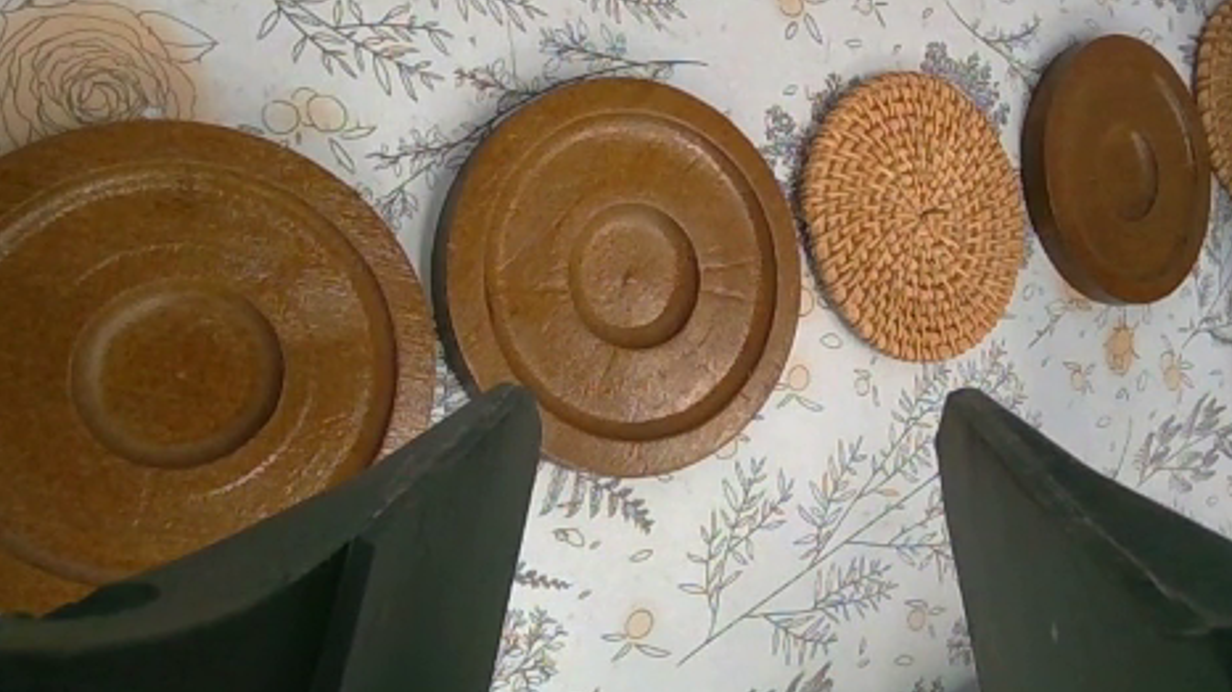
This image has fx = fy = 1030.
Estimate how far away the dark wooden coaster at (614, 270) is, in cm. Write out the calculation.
True size ≈ 10.7 cm
Opposite edges: (487, 141), (760, 406)
Size in pixels = √((760 − 487)² + (406 − 141)²) = 380 px
Depth = focal length × true size ÷ size in pixels = 1030 × 10.7 ÷ 380 = 29.0 cm
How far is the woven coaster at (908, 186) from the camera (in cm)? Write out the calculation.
True size ≈ 9.8 cm
Opposite edges: (880, 76), (950, 356)
Size in pixels = √((950 − 880)² + (356 − 76)²) = 289 px
Depth = focal length × true size ÷ size in pixels = 1030 × 9.8 ÷ 289 = 34.9 cm
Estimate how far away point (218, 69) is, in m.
0.234
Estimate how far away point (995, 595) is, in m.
0.121
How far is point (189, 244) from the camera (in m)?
0.221
